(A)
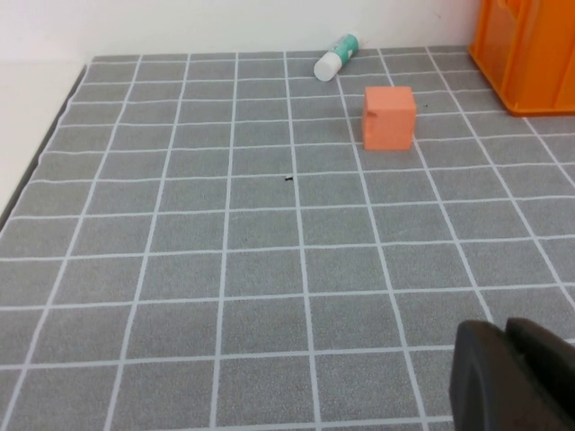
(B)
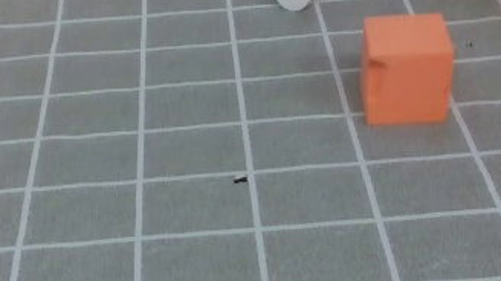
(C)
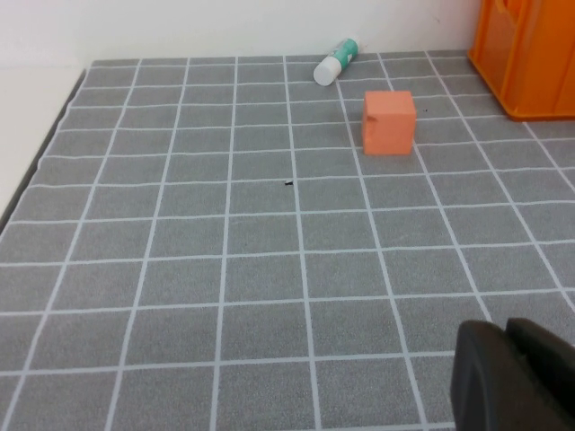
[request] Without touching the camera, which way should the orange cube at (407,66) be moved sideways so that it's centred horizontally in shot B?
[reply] Left.
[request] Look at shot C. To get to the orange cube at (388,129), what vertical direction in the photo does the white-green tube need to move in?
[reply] Down.
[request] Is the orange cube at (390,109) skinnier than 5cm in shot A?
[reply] Yes.
